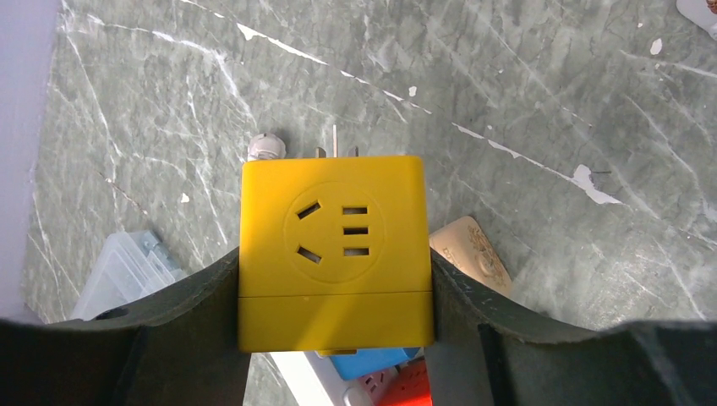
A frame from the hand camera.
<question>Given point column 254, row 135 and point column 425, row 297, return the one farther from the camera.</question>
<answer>Point column 254, row 135 is the farther one.</answer>
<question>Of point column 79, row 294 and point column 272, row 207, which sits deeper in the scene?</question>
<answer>I'd go with point column 79, row 294.</answer>
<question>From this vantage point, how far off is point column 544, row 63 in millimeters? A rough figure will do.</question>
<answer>It's roughly 228 mm from the lens.</answer>
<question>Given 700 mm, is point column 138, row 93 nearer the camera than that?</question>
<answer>Yes.</answer>
